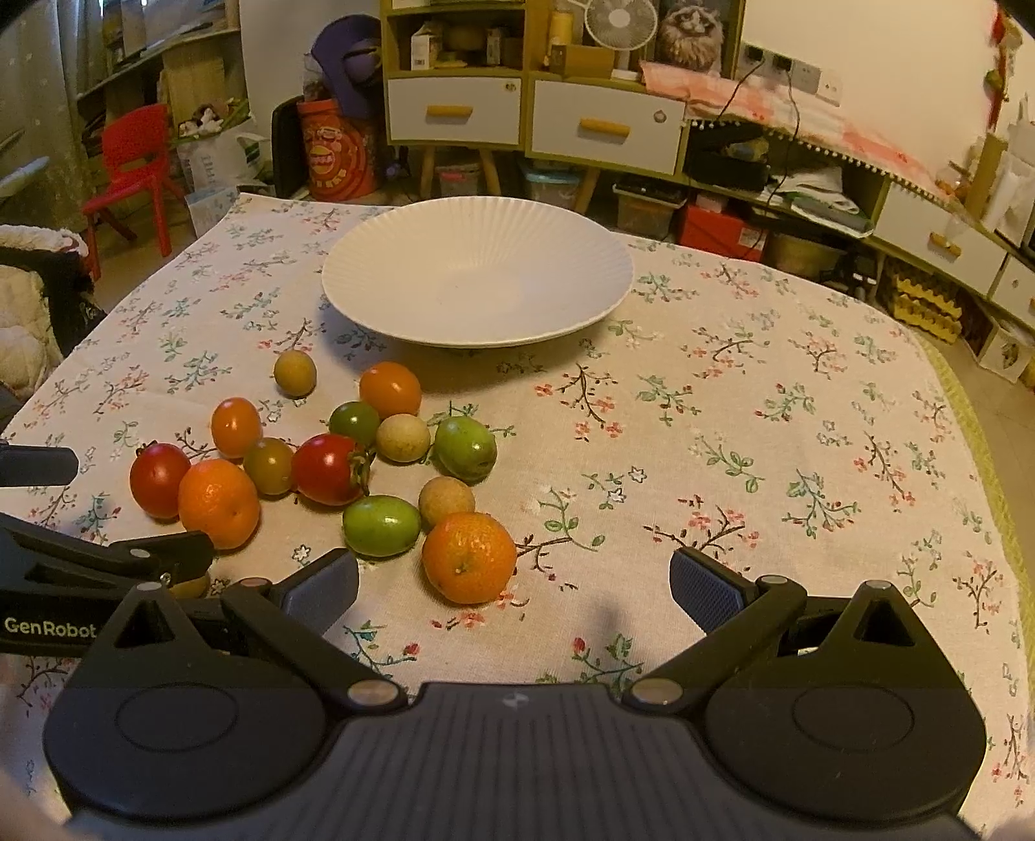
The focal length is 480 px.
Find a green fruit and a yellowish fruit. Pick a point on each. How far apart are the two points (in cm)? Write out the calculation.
Green fruit: pixel (382, 526), depth ≈ 19.7 cm
Yellowish fruit: pixel (444, 497), depth ≈ 20.3 cm
Gap across the image ≈ 2.8 cm
Depth gap = 20.3 - 19.7 = 0.6 cm
Straight-line distance = sqrt(gap across the image^2 + depth gap^2) = sqrt(2.8^2 + 0.6^2) = 2.9 cm
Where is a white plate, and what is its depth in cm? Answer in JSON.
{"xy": [472, 270], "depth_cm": 35.6}
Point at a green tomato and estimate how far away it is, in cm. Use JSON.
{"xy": [357, 418], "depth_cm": 23.6}
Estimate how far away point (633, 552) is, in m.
0.21
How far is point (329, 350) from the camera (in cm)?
30.2
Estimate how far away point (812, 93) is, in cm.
88.1
